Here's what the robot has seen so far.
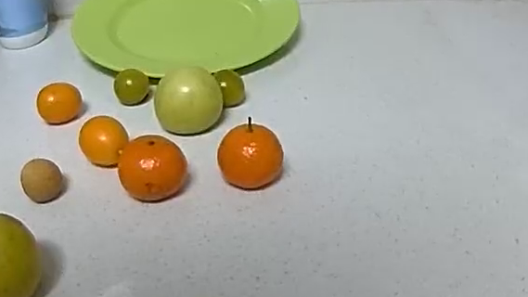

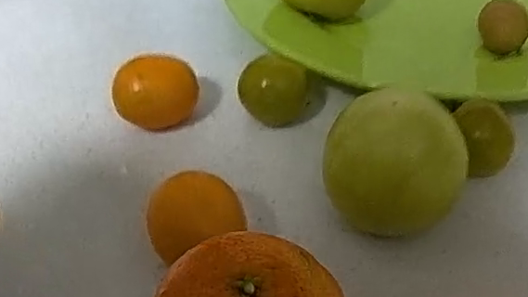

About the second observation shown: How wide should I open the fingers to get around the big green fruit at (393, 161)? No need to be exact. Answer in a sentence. It measures about 5 cm.
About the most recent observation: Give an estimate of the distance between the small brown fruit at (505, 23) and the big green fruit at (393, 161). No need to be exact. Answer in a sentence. It's about 12 cm.
